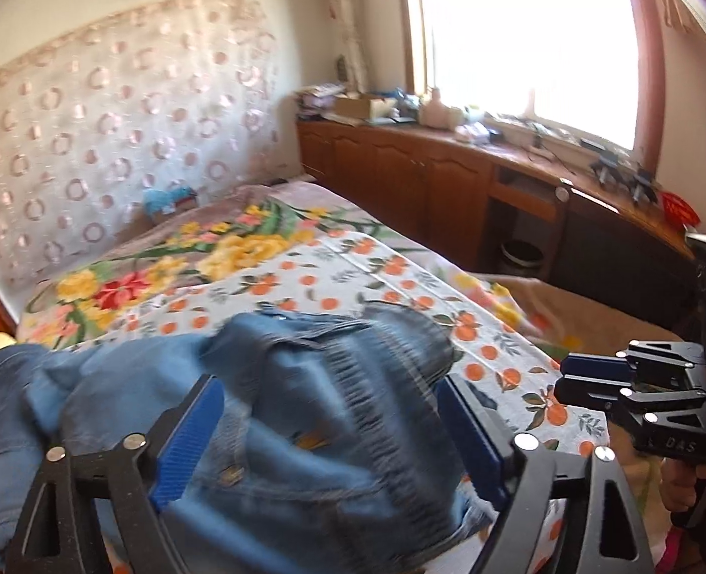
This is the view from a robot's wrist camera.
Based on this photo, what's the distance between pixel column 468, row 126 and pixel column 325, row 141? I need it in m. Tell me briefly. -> Estimated: 0.98m.
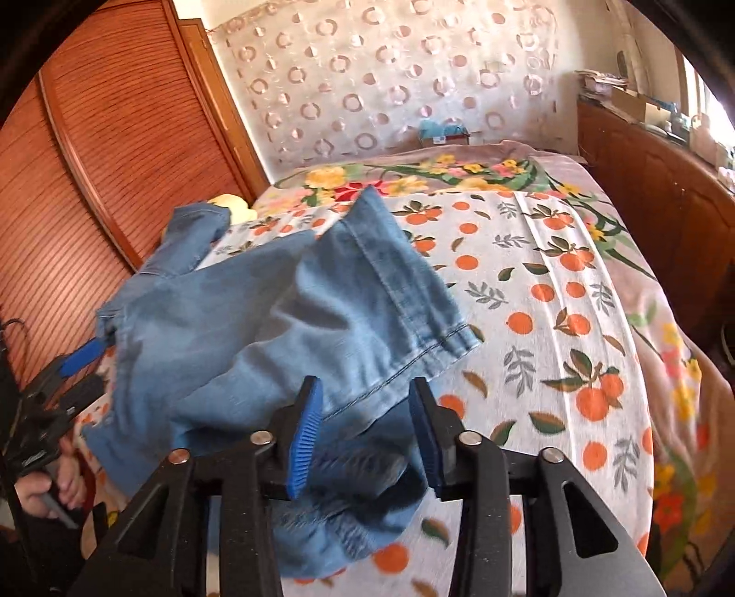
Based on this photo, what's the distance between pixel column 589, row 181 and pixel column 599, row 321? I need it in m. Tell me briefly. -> Estimated: 1.08m.
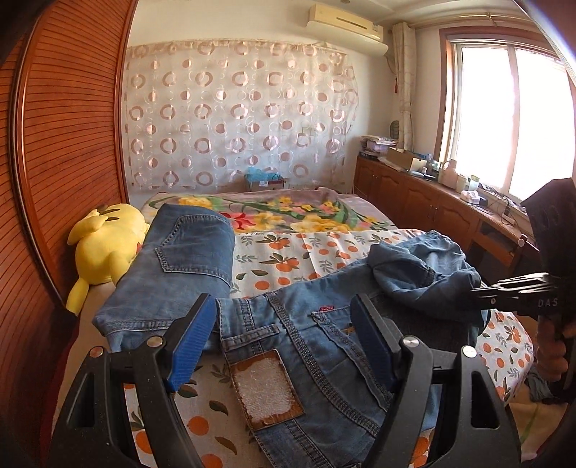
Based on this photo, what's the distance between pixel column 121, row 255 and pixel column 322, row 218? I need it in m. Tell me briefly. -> Estimated: 0.96m.
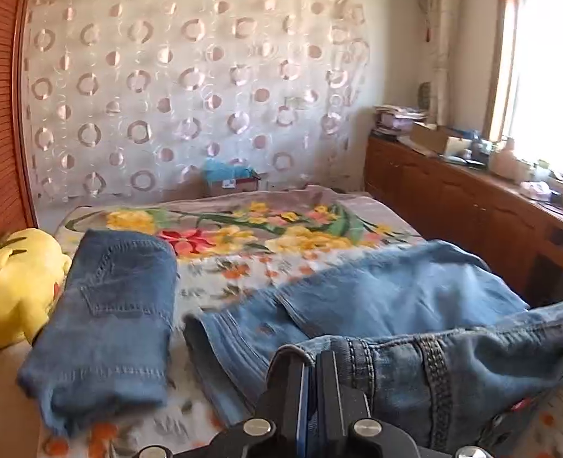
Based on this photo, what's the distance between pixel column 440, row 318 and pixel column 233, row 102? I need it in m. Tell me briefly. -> Estimated: 1.91m.
